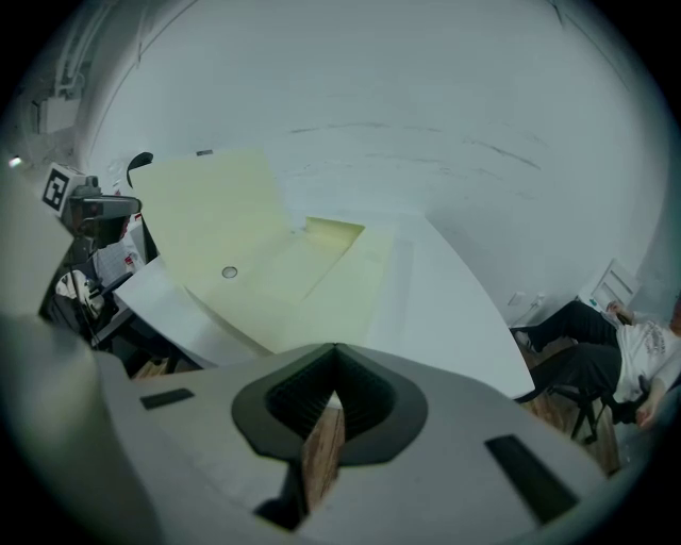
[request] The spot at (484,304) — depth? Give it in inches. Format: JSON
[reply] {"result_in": 8.2}
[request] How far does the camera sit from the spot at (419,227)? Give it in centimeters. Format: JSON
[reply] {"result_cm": 47.5}
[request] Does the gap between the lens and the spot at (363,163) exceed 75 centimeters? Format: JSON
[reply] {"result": false}
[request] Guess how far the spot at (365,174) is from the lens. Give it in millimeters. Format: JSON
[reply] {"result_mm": 519}
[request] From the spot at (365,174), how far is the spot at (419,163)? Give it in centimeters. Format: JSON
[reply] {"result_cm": 19.5}
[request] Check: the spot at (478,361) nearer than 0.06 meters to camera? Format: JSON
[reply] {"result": false}
